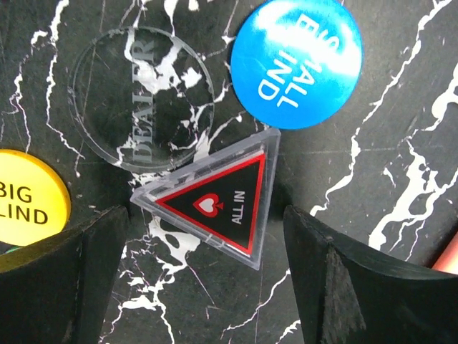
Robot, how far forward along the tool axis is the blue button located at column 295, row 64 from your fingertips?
1.0 in
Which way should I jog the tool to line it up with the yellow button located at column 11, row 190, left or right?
left
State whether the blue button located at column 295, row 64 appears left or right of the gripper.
right
